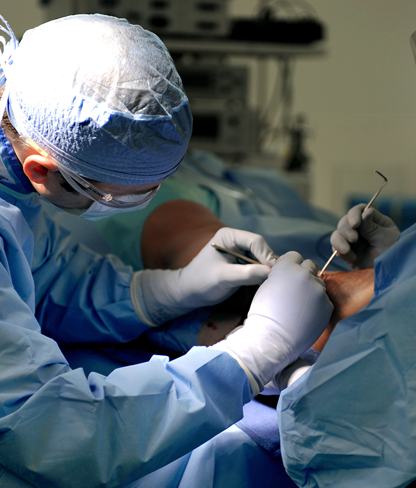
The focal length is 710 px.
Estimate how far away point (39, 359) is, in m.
0.785
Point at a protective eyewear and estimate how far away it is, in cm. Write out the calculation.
Location: (89, 186)
Endpoints: (19, 137), (137, 205)
Size in pixels = √((137 − 19)² + (205 − 137)²) = 136 px
Actual size ≈ 16.6 cm
Distance = focal length × actual size / size in pixels = 710 × 16.6 / 136 = 86.7 cm
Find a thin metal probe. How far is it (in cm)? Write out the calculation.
Location: (364, 210)
Endpoints: (318, 276), (384, 176)
Size in pixels = √((384 − 318)² + (276 − 176)²) = 120 px
Actual size ≈ 16.4 cm
Distance = focal length × actual size / size in pixels = 710 × 16.4 / 120 = 97.0 cm
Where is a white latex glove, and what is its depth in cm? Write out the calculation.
Location: (200, 278)
Endpoints: (134, 308), (269, 247)
Size in pixels = √((269 − 134)² + (308 − 247)²) = 148 px
Actual size ≈ 20.5 cm
Distance = focal length × actual size / size in pixels = 710 × 20.5 / 148 = 98.3 cm
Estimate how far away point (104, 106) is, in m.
0.801
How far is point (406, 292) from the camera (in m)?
0.755
